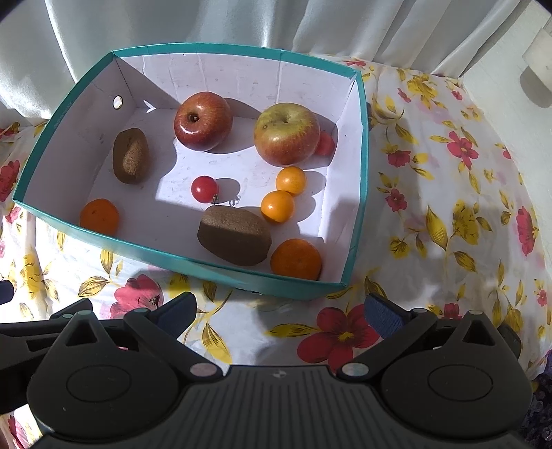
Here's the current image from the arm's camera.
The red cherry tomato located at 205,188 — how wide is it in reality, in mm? About 29mm
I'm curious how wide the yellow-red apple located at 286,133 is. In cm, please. About 6.8cm
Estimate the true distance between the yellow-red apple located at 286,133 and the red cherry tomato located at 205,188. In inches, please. About 3.7in
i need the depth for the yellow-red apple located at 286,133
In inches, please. About 9.0in
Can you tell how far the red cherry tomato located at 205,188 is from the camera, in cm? About 24.2cm
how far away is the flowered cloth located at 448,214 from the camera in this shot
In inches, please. About 11.3in
